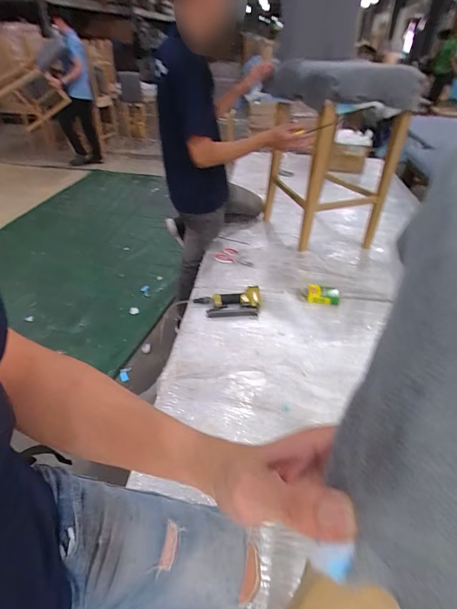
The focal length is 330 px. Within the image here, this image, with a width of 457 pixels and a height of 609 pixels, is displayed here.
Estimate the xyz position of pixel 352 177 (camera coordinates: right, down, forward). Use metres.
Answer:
(0.926, -0.950, 2.434)

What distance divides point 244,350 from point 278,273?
0.51m

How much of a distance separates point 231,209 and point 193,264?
404mm

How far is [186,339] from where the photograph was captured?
106.8cm

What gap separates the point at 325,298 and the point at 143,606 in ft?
3.33

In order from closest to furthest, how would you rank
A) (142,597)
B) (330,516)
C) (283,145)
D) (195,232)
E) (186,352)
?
(330,516) < (142,597) < (186,352) < (283,145) < (195,232)

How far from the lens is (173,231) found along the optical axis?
184.0 centimetres

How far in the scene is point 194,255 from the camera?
1.55m

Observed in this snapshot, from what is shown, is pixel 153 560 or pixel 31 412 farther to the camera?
pixel 153 560

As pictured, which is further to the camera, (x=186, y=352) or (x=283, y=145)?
(x=283, y=145)

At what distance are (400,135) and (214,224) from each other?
32.12 inches

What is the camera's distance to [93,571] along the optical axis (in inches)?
16.86

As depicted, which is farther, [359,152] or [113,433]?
[359,152]

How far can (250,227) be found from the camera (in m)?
1.76

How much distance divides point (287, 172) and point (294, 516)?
2525mm

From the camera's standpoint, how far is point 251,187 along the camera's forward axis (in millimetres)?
2496

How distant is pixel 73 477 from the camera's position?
47.6cm

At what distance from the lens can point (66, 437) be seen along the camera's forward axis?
0.941ft

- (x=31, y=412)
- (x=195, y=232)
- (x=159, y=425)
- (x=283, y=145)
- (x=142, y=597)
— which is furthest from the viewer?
(x=195, y=232)

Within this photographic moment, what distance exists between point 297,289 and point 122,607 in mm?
1061

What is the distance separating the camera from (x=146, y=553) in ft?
1.49

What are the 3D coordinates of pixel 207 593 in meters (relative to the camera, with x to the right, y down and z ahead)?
(-0.030, 0.413, 0.467)

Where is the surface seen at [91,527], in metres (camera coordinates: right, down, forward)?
(-0.182, 0.296, 0.433)
